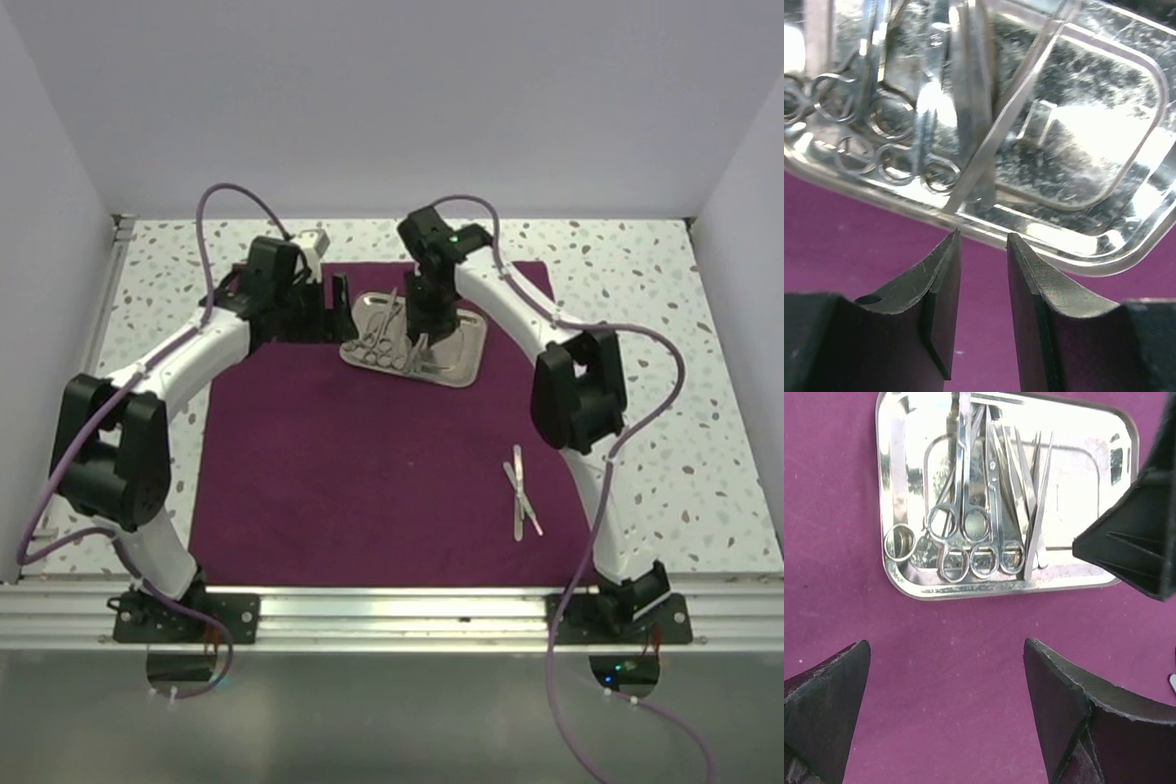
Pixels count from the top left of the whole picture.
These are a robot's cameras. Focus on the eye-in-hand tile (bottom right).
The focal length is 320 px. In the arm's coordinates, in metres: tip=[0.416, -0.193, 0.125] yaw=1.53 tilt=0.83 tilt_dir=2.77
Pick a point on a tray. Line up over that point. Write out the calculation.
Tray: at (1082, 465)
Spot straight below the gripper: (906, 612)
Offset right in the picture ~ 0.164 m
Offset up in the picture ~ 0.130 m
Picture right, in the arm's axes = (cos(yaw), sin(yaw)) = (cos(1.53), sin(1.53)) = (0.041, 0.999)
Picture up, in the arm's axes = (-sin(yaw), cos(yaw)) = (-0.999, 0.041)
Move = offset right * picture right + offset up * picture up = 0.164 * (0.041, 0.999) + 0.130 * (-0.999, 0.041) = (-0.123, 0.169) m
Target = tip + move = (0.416, -0.193) + (-0.123, 0.169) = (0.293, -0.024) m
Distance to move = sqrt((-0.123)**2 + 0.169**2) = 0.209 m
Lined up to begin with (within 0.02 m)? 0.209 >= 0.02, so no
